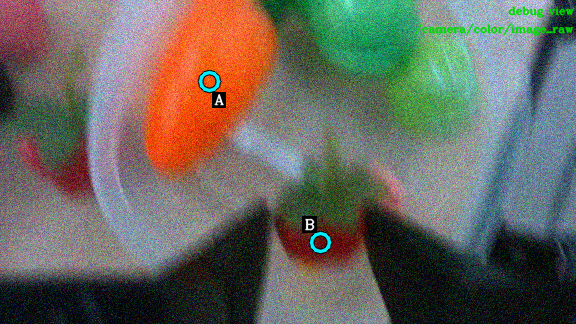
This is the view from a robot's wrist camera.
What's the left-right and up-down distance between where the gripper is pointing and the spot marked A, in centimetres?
Roughly 3.8 cm left and 4.8 cm up.
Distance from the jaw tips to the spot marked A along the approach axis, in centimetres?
Estimated 0.6 cm.
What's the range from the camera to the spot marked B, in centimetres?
About 9.3 cm.
